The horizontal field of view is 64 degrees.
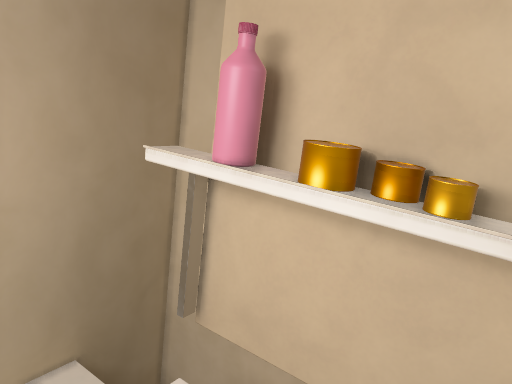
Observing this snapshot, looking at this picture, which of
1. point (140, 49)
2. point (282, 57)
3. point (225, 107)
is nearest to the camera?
point (225, 107)

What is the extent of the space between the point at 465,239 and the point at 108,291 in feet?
5.507

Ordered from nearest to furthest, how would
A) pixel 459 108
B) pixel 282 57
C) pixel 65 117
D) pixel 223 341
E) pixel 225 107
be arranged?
pixel 459 108, pixel 225 107, pixel 282 57, pixel 65 117, pixel 223 341

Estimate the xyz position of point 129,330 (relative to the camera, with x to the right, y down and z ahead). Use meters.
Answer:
(-0.689, 0.754, 2.227)

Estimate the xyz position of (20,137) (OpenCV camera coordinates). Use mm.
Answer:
(-889, -206, 1545)

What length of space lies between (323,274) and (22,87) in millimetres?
1305

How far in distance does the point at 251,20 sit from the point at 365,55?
0.489 meters

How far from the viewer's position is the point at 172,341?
7.962 feet

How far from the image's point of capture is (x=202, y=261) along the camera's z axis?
1.854 metres

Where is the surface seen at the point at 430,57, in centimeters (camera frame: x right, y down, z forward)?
(51.5, -39.7, 120.8)

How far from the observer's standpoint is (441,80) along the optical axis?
1.197 meters

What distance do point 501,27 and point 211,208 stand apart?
1.210 metres

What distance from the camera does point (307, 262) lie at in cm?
153.2

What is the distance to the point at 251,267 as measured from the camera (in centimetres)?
169.2

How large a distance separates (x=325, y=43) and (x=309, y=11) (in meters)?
0.131

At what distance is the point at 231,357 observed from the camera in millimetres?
2160

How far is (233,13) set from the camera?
63.11 inches

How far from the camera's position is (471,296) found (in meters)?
1.215

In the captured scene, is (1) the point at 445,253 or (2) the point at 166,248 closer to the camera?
(1) the point at 445,253

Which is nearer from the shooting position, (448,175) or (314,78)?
(448,175)

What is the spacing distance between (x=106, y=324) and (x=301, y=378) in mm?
1059

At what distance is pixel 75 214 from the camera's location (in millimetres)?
1805

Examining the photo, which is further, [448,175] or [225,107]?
[225,107]
